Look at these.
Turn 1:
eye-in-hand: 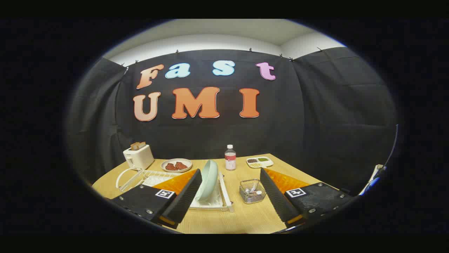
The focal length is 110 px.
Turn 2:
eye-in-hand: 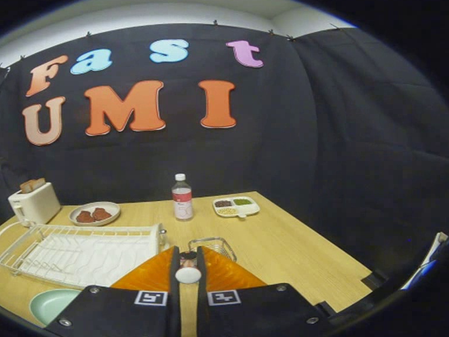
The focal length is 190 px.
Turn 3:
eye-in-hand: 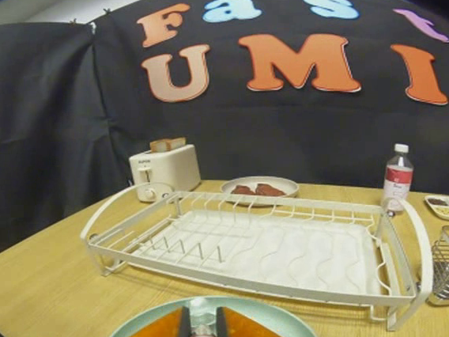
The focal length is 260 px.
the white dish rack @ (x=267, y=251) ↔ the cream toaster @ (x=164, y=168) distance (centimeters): 36.1
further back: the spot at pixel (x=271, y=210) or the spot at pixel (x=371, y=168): spot at pixel (x=371, y=168)
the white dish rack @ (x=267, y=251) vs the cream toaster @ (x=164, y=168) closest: white dish rack
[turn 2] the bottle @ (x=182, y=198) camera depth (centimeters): 57.0
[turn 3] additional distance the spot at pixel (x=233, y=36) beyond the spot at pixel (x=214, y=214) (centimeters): 18.8
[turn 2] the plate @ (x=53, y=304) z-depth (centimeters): 14.6
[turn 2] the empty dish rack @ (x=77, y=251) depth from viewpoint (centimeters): 35.0
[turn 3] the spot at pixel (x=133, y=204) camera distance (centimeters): 71.8
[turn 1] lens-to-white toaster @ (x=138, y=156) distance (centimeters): 49.4
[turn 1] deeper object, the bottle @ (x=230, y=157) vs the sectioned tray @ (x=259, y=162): sectioned tray
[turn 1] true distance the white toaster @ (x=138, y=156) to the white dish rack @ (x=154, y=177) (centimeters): 16.7
